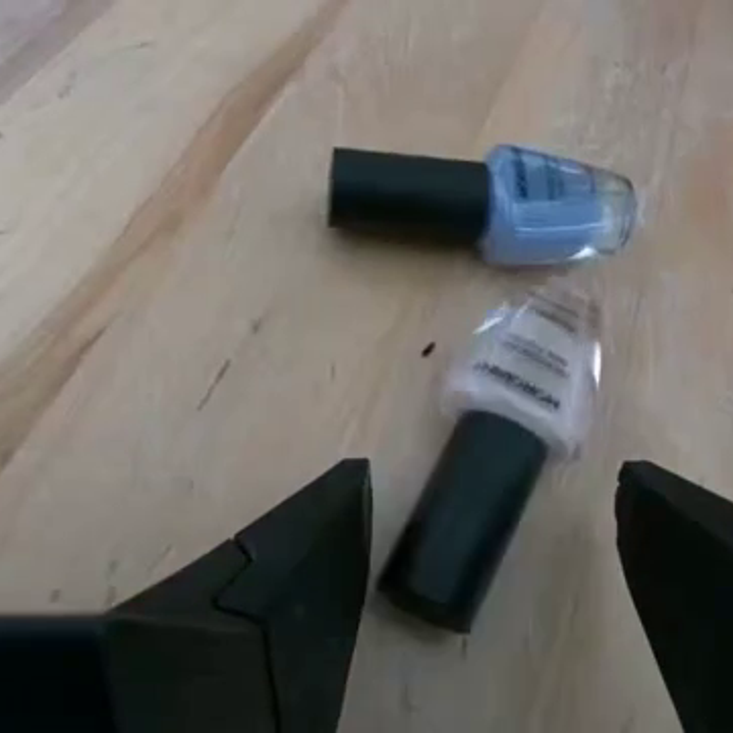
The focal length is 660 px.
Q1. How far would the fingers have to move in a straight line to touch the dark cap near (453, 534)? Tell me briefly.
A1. The distance from the fingertips to the dark cap near (453, 534) is 1.4 cm.

